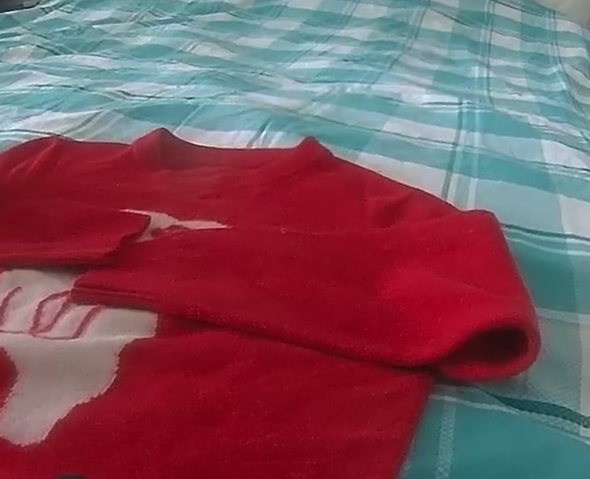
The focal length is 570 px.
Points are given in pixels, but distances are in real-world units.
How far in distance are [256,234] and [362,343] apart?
0.11 metres

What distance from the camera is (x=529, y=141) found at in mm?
590

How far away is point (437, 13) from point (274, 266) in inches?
48.87

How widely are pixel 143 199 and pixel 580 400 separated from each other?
307 mm

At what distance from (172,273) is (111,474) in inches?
5.44

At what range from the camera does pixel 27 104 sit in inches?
23.36

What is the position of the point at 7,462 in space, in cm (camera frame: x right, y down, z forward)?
(-11.0, 8.0, 18.2)

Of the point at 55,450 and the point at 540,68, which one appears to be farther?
the point at 540,68

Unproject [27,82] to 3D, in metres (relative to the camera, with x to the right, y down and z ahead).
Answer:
(-0.365, -0.222, 0.694)

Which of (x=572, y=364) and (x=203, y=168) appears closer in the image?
(x=572, y=364)

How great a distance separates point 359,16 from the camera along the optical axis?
1309mm

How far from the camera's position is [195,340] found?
0.26 meters

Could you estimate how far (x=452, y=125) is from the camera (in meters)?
0.63

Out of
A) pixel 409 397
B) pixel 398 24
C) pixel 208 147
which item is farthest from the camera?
pixel 398 24

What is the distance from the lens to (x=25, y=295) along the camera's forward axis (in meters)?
0.28

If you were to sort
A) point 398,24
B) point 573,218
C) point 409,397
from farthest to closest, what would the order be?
point 398,24
point 573,218
point 409,397

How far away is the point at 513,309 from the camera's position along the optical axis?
248 mm

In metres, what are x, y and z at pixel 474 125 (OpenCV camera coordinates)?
(0.206, -0.137, 0.632)

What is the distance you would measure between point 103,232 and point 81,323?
0.309 feet

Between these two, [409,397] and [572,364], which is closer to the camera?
[409,397]

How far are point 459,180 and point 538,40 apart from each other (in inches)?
40.82

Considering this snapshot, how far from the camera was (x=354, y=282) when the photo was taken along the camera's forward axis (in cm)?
31.3

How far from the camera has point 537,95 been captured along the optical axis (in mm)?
876
